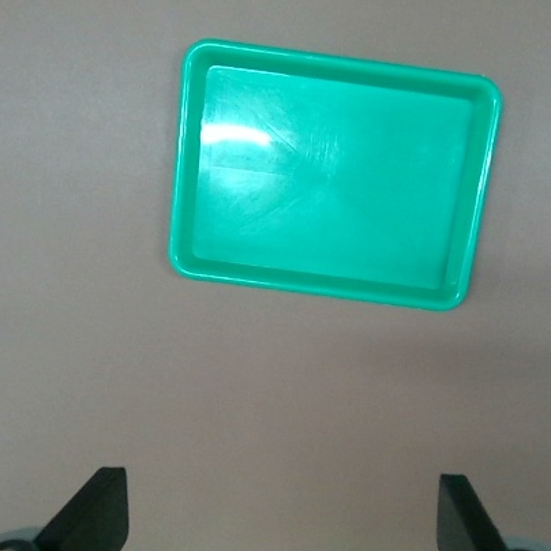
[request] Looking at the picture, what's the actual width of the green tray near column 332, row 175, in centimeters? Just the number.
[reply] 33.5
